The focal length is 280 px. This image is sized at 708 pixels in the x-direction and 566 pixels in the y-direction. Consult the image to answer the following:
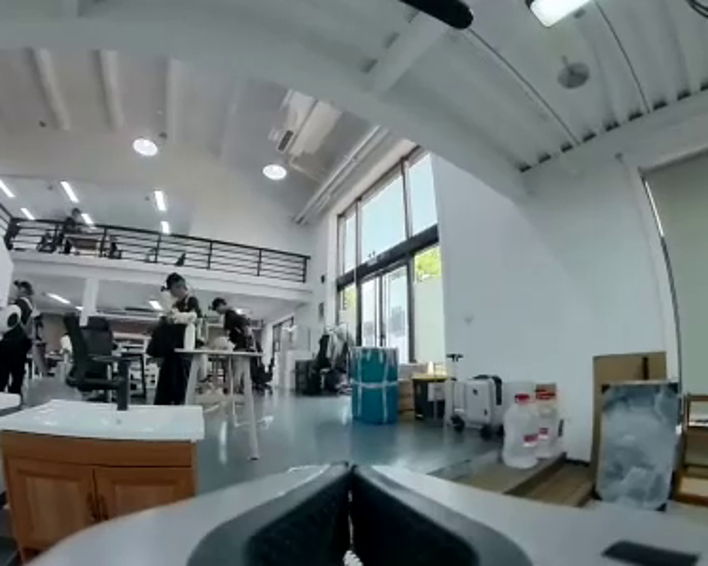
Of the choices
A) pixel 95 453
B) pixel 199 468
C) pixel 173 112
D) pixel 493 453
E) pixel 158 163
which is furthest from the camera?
pixel 158 163

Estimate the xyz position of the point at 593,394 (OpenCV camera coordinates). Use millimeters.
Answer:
(2123, 912, 1975)

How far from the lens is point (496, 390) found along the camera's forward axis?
2.312m

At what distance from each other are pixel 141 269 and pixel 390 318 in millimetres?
5687

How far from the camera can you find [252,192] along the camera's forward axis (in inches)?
280.17

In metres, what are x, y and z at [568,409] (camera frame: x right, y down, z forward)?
(2.018, 1.117, 2.140)

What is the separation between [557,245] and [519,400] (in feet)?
5.282

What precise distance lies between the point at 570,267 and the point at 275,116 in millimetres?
5965

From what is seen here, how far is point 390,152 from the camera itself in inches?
213.14

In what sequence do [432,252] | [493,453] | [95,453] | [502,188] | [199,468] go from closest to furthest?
[95,453], [199,468], [493,453], [502,188], [432,252]

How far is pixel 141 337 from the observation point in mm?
6416

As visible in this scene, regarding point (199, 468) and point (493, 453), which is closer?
point (199, 468)

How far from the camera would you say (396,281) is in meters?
5.267

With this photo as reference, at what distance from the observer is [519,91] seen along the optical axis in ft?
6.262

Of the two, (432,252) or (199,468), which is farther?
(432,252)

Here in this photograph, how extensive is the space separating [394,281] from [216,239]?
4379 mm

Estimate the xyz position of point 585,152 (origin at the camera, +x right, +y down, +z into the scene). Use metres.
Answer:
(2.223, -1.331, 2.281)

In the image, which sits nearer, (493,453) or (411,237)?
(493,453)

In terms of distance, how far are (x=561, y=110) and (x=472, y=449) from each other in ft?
9.551

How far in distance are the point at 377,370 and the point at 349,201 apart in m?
4.941

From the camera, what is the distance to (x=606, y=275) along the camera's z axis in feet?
6.757

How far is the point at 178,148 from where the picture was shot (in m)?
6.231

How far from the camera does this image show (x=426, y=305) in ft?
14.842
